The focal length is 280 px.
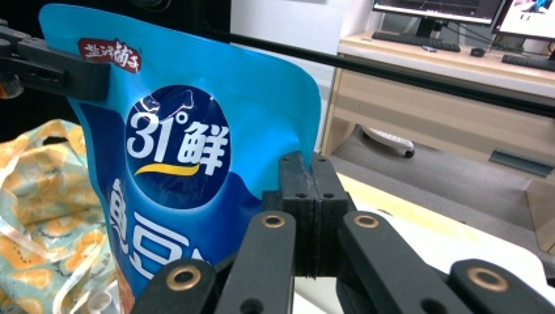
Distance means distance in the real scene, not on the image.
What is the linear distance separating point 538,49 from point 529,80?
1.826 ft

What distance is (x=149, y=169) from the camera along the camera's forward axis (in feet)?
0.528

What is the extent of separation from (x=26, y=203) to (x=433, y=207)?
5.297 ft

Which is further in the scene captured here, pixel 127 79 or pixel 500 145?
pixel 500 145

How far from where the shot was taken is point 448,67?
1.174 meters

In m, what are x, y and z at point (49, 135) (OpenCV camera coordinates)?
(-0.304, -0.030, 0.377)

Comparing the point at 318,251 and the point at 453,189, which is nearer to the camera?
the point at 318,251

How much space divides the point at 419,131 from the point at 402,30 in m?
0.895

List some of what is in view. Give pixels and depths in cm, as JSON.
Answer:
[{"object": "pouch", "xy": [189, 151], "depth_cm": 14.7}]

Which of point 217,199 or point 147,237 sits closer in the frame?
point 217,199

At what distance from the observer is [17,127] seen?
3.837 feet

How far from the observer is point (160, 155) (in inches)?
6.18

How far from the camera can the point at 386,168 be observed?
176.6 cm

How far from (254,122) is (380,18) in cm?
206.1

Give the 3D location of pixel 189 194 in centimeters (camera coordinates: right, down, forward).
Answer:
(-4.6, 1.9, 15.1)

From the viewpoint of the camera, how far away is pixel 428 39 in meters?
1.534

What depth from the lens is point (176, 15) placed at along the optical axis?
142.2cm

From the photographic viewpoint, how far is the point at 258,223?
69mm
